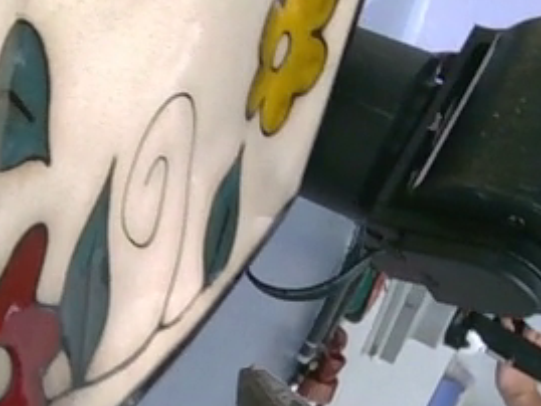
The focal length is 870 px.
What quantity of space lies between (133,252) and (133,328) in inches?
0.74

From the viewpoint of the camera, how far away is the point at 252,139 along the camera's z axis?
0.647ft

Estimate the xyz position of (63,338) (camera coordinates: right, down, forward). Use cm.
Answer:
(-3.5, 2.3, 14.2)

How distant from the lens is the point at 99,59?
0.126 meters

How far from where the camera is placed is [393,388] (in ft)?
9.867

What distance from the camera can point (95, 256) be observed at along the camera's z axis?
145mm

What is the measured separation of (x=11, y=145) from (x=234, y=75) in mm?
73

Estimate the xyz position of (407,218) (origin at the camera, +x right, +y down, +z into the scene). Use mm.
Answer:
(40, 5, 276)

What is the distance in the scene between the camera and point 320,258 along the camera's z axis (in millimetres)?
648

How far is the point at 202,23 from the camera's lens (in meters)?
0.155

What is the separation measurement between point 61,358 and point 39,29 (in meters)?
0.060

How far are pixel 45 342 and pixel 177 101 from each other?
1.93 inches

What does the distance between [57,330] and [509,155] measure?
0.522ft

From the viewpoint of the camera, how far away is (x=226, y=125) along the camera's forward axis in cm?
18.1

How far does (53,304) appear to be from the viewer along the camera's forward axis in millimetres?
135

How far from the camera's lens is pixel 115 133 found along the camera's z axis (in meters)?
0.138

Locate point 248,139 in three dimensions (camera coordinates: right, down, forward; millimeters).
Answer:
(-6, -14, 195)

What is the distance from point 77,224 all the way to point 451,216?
6.12 inches
